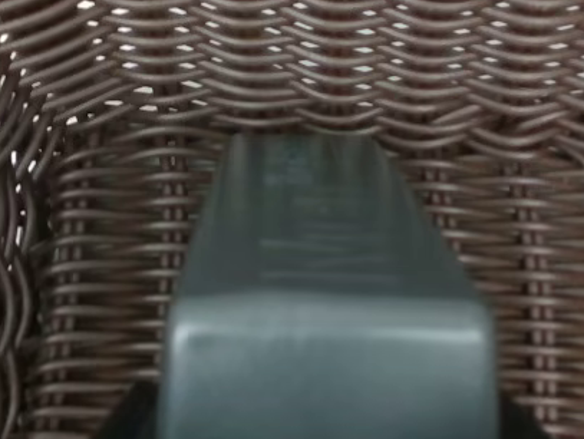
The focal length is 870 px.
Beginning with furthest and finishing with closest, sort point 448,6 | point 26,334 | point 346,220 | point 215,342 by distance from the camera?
point 26,334 → point 448,6 → point 346,220 → point 215,342

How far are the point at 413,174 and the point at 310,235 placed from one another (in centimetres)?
10.7

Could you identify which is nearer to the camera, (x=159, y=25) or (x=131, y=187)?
(x=159, y=25)

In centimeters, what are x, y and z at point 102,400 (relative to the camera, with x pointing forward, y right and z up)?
(19.6, -4.2, -4.0)

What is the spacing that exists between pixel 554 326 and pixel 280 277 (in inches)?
5.06

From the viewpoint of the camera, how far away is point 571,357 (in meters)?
0.201

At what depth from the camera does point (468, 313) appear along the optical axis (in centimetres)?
8.6

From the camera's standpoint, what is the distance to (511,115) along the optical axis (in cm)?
20.3

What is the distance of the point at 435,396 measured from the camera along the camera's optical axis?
0.278 ft

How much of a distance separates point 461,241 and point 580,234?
2.8 cm

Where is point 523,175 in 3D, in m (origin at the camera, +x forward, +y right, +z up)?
(0.209, 0.055, 0.011)

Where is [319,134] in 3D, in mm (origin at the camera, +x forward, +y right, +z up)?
(199, 6, 20)

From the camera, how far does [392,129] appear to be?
0.207 meters

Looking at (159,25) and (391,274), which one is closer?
(391,274)

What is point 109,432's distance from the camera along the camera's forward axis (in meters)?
0.103

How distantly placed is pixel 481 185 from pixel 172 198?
0.241ft

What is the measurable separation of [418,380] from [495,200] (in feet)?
0.426

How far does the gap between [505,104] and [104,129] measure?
0.309 ft

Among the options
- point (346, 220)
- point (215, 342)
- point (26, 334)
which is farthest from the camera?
point (26, 334)

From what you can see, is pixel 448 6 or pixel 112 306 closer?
pixel 448 6

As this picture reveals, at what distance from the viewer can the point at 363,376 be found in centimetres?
8.4

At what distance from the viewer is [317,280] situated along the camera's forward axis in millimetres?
90

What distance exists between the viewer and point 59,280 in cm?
20.0
